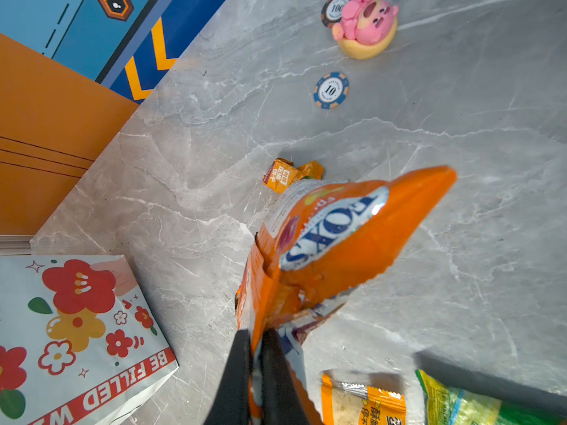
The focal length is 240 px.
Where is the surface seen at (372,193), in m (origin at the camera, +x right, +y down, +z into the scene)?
(0.025, -0.005, 0.074)

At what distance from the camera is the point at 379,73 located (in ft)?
0.871

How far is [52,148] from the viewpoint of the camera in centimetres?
46.3

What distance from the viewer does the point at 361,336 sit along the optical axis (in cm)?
25.4

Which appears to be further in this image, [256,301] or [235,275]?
[235,275]

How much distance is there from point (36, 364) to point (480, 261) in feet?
1.413

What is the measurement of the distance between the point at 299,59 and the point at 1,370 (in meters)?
0.448

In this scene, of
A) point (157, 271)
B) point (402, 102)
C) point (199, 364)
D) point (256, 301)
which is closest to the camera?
point (256, 301)

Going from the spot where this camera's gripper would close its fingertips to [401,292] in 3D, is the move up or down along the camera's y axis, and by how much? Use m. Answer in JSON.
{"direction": "down", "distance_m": 0.022}

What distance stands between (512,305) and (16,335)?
460mm

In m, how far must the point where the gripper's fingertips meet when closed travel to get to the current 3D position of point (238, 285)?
0.234

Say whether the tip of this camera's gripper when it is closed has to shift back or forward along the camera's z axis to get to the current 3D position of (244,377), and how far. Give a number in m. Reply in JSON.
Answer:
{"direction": "back", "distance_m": 0.026}

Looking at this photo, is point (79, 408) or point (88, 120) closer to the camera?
point (79, 408)

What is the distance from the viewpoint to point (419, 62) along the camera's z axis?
251 mm

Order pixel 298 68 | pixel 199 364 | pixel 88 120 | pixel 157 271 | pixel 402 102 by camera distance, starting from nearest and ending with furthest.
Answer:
pixel 402 102
pixel 298 68
pixel 199 364
pixel 157 271
pixel 88 120

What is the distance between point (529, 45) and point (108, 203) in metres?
0.643

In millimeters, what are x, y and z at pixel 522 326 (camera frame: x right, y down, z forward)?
(181, 81, 209)

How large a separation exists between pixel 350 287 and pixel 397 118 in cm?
22.0

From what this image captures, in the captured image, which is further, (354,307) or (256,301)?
(354,307)

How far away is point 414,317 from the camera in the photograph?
0.237m

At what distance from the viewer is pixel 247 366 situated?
0.243ft

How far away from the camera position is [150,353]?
12.69 inches

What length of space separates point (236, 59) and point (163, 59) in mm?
178

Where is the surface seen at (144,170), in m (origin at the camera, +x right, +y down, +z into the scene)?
(-0.269, -0.075, 0.430)

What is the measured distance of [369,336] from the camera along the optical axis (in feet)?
0.823

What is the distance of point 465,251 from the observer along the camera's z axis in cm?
22.6

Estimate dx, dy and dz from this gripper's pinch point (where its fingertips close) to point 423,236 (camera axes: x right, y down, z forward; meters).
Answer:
(0.140, -0.028, 0.144)
